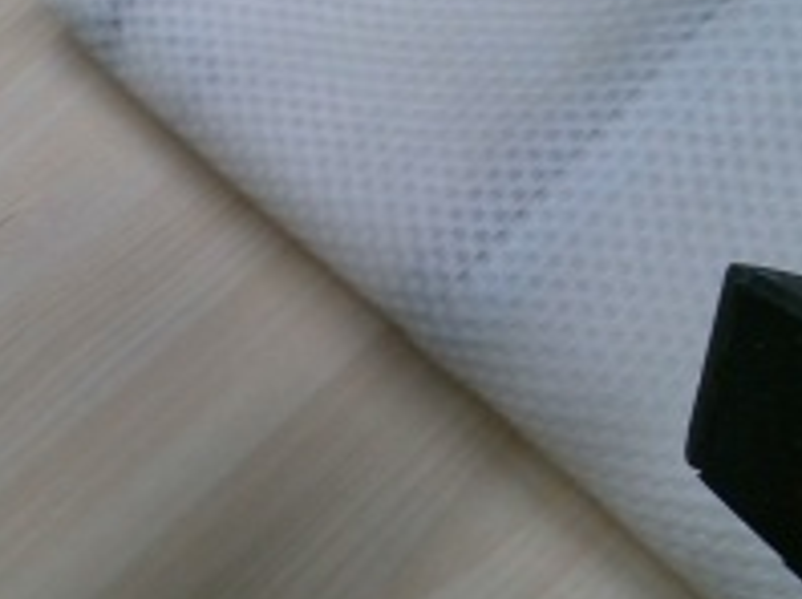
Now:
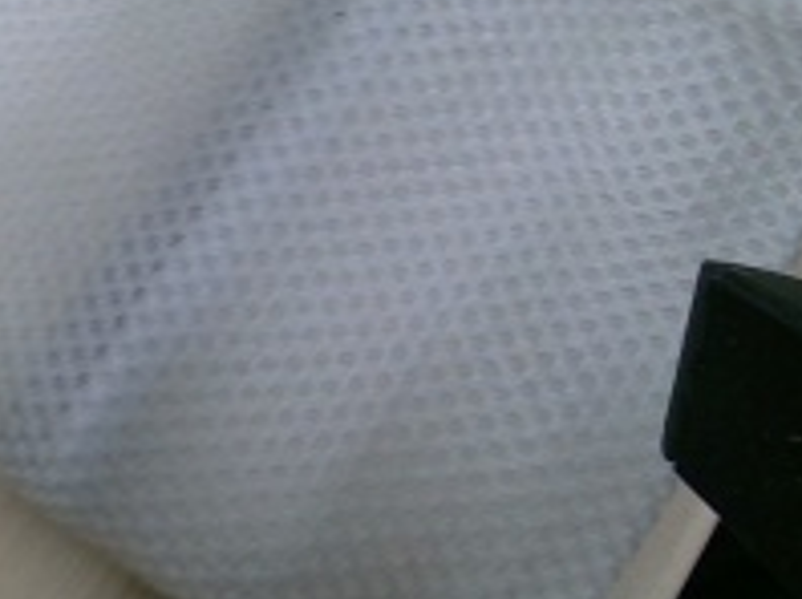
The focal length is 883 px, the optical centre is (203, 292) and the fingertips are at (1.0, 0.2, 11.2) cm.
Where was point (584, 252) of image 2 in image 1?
out of view
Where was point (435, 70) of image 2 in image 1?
out of view
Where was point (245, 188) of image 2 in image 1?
[655, 105]
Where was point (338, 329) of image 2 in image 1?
[732, 229]
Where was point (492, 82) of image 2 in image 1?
out of view
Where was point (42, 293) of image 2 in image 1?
[468, 162]
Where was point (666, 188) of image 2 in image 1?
out of view
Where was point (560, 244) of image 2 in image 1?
out of view
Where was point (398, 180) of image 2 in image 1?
out of view
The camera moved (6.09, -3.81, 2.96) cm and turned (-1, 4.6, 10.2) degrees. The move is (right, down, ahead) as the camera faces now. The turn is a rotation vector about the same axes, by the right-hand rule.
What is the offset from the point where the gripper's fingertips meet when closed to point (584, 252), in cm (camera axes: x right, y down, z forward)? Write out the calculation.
Match in image 1: out of view, so can't triangulate
Depth ≈ 15.9 cm
Right of the camera = (x - centre x) · depth / focal length = (584 - 203) · 15.9 / 883 = 6.9 cm
Down from the camera = (y - centre y) · depth / focal length = (252 - 292) · 15.9 / 883 = -0.7 cm
From the fingertips = (right, down, depth) - fingertips = (6.9, -0.7, 15.9) - (1.0, 0.2, 11.2) = (5.9, -0.9, 4.7) cm
Is that point where the fingertips would close? no
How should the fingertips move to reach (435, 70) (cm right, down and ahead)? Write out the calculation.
Match in image 1: out of view, so can't triangulate
Depth ≈ 16.6 cm
Right of the camera = (x - centre x) · depth / focal length = (435 - 203) · 16.6 / 883 = 4.4 cm
Down from the camera = (y - centre y) · depth / focal length = (70 - 292) · 16.6 / 883 = -4.2 cm
From the fingertips = (right, down, depth) - fingertips = (4.4, -4.2, 16.6) - (1.0, 0.2, 11.2) = (3.4, -4.4, 5.4) cm
Is that point where the fingertips would close? no
